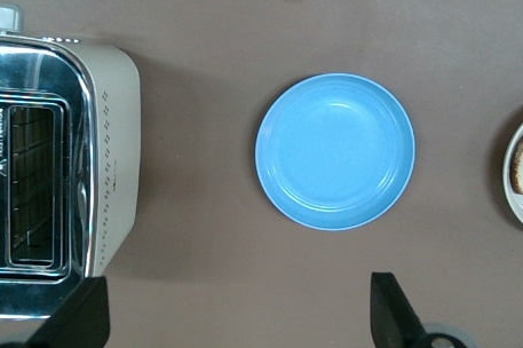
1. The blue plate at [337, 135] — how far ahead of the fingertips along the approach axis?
15.6 in ahead.
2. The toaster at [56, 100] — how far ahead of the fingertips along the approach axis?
8.0 in ahead.
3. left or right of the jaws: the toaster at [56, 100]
Left, I think.
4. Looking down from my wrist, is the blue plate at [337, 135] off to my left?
no
